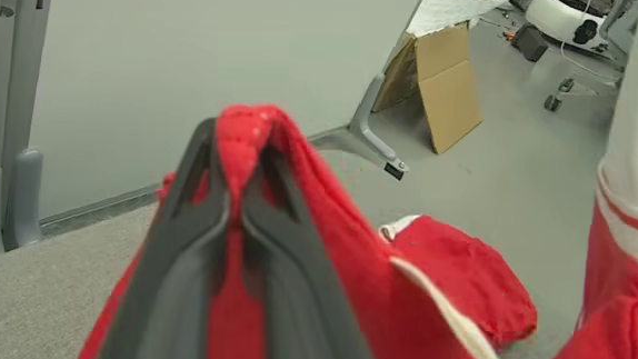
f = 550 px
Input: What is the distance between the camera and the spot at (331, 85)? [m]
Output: 1.17
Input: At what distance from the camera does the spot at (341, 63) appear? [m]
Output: 1.14
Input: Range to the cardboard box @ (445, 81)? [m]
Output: 1.70
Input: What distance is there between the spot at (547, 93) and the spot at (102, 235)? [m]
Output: 2.19
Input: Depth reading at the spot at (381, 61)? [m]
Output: 1.28
